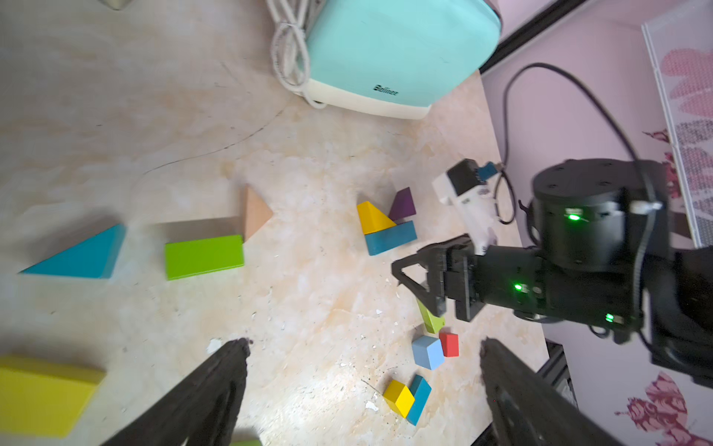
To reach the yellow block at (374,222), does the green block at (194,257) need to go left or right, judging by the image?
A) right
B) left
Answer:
A
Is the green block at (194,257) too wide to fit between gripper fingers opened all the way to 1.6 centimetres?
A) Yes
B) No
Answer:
A
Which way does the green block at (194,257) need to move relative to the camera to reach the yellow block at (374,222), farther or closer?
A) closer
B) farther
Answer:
B
